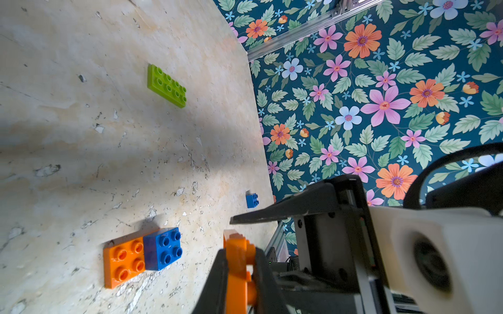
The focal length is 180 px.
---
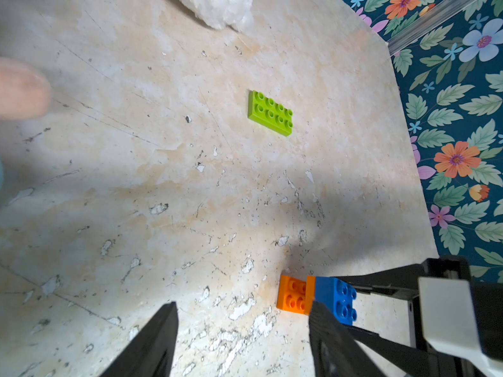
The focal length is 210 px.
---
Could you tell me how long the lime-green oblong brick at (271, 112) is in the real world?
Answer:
approximately 0.067 metres
